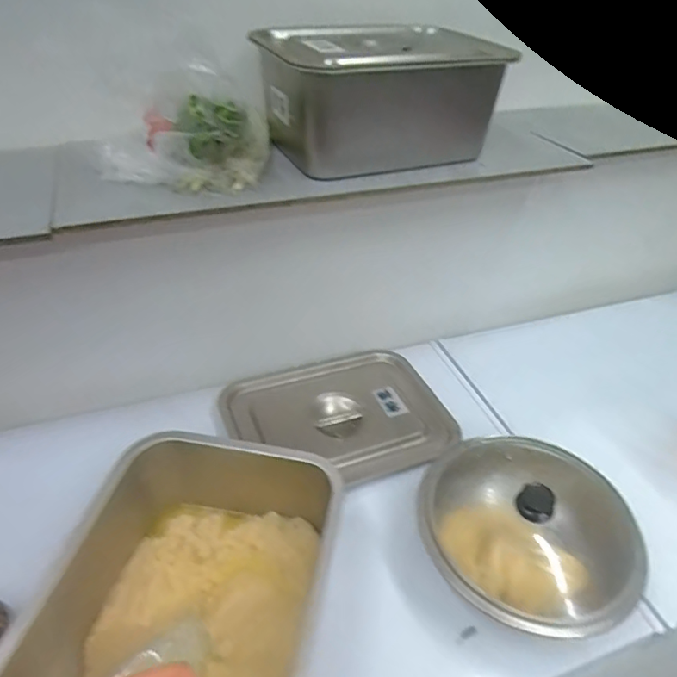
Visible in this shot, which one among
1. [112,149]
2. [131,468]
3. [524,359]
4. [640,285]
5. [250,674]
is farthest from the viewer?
[640,285]

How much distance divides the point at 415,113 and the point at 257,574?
665 mm

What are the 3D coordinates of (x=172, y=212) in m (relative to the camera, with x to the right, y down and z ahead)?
(-0.211, -0.161, 0.662)

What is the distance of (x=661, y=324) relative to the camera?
113.9cm

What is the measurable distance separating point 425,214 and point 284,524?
591 mm

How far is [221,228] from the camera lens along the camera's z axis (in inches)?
29.75

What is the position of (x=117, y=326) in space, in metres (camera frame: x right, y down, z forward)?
(-0.393, -0.022, 0.925)

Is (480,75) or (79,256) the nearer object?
(79,256)

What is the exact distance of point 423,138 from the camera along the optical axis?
31.52 inches

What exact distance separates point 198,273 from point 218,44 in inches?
14.53

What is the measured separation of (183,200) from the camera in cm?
66.9

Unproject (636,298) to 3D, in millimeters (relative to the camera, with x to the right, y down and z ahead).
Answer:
(688, -93, 1202)

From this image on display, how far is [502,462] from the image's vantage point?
2.224 ft

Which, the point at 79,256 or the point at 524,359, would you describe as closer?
the point at 79,256

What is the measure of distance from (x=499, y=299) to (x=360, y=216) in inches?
15.27

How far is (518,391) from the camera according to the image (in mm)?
990

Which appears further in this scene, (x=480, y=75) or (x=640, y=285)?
(x=640, y=285)

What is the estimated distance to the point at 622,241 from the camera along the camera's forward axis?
1.11 metres

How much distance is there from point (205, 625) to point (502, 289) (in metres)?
0.83

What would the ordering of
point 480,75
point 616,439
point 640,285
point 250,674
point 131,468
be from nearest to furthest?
point 250,674
point 131,468
point 480,75
point 616,439
point 640,285

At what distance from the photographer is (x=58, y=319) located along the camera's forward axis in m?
0.85

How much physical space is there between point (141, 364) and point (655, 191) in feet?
3.59

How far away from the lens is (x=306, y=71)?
65.7 centimetres
